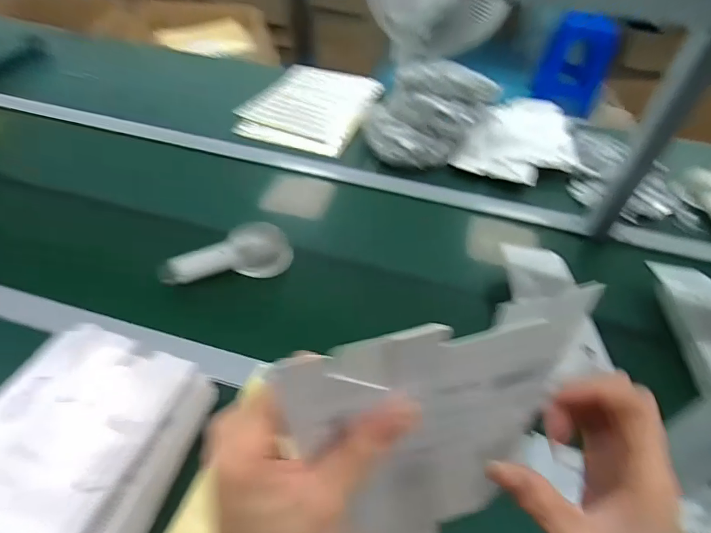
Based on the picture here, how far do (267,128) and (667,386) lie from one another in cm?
80.8

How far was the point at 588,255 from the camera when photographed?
2.410 feet

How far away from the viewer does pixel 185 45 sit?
1.628 m

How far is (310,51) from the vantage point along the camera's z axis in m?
2.198

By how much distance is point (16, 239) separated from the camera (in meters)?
0.742

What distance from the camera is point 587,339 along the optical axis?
540 mm

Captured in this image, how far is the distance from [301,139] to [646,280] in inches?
25.81

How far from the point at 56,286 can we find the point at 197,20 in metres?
1.247

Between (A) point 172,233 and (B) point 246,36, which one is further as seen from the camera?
(B) point 246,36

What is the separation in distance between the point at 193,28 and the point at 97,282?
47.24 inches

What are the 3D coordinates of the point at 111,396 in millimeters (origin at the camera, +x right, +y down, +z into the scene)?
(-243, 129, 438)

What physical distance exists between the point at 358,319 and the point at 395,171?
34.6cm

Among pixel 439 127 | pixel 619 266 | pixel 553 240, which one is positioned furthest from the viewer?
pixel 439 127

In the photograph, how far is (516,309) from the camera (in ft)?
0.599

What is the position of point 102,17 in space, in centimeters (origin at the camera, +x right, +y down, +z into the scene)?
(-82.5, -80.9, 143.7)

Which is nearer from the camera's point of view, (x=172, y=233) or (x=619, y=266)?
(x=619, y=266)

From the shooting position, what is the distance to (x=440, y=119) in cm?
86.9

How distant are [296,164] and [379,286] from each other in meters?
0.366

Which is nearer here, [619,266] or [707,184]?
[619,266]

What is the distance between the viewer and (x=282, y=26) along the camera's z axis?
84.88 inches

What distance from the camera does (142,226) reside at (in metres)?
0.873

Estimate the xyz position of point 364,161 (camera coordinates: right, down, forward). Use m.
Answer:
(0.018, -0.214, 0.897)

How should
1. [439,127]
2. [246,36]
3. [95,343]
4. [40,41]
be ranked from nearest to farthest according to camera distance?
[95,343], [439,127], [40,41], [246,36]
